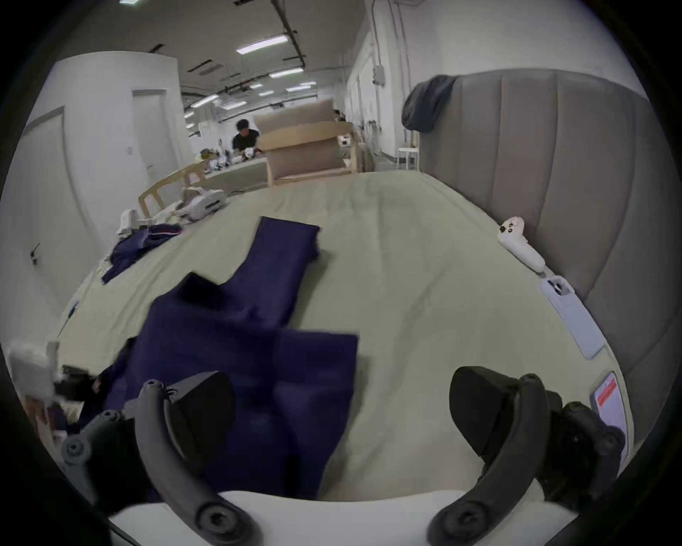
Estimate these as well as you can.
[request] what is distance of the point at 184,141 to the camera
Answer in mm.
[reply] 2327 millimeters
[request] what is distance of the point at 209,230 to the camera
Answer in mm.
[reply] 502 millimeters
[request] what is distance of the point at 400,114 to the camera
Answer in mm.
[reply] 2571 millimeters
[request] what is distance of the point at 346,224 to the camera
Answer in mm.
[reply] 407 millimeters
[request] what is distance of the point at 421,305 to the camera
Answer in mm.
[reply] 231 millimeters
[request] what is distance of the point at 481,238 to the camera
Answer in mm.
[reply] 325 millimeters
